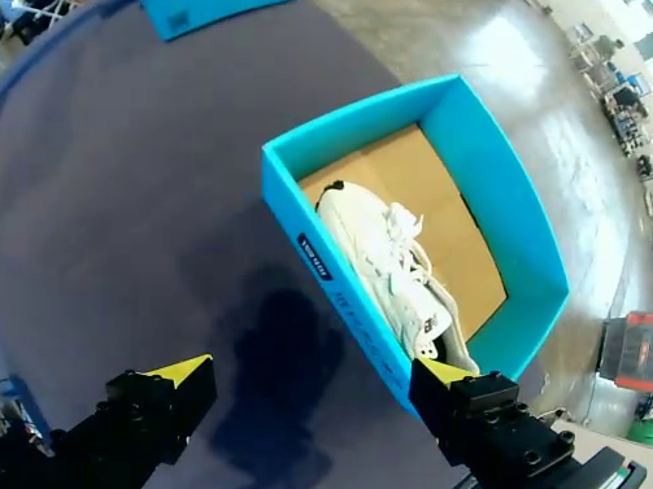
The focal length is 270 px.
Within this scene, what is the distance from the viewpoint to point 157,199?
1.062 feet

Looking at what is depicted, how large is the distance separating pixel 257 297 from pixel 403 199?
250 millimetres

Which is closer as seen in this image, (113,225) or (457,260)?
(113,225)

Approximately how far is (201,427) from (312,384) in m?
0.175

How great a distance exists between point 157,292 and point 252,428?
229mm

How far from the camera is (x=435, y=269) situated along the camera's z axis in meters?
0.392

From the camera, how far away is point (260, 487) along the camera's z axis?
0.291 meters

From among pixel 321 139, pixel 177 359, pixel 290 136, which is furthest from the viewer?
pixel 177 359

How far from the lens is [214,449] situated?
289 mm

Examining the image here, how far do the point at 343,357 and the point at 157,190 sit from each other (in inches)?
13.71

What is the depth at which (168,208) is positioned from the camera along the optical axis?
0.325 meters

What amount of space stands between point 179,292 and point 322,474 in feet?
1.153

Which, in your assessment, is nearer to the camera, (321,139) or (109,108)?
(321,139)

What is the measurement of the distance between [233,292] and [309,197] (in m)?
0.161

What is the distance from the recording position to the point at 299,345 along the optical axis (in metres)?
0.339

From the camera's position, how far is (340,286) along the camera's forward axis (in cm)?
25.5

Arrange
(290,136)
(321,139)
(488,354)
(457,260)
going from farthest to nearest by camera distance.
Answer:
(457,260) > (488,354) > (321,139) > (290,136)

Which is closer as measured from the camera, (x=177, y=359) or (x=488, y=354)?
(x=177, y=359)

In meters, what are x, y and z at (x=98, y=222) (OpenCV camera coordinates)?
(-0.333, -0.039, 0.297)

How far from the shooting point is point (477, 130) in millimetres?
325

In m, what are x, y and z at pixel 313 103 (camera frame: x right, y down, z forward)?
(-0.018, -0.225, 0.393)

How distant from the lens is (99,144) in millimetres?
309

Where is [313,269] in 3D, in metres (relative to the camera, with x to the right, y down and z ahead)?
(-0.016, 0.030, 0.330)
